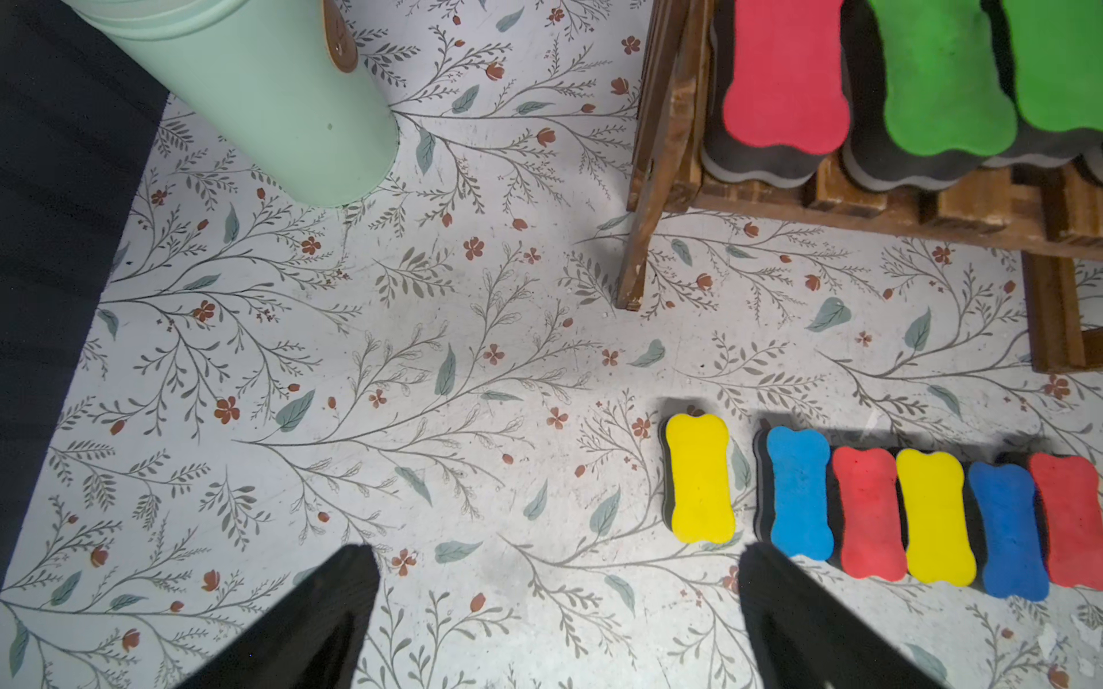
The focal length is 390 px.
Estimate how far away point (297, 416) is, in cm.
27.4
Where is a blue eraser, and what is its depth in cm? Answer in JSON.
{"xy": [798, 451], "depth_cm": 23.8}
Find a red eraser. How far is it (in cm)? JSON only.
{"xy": [787, 106], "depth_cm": 11.5}
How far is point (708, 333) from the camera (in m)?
0.275
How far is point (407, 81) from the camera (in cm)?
32.8
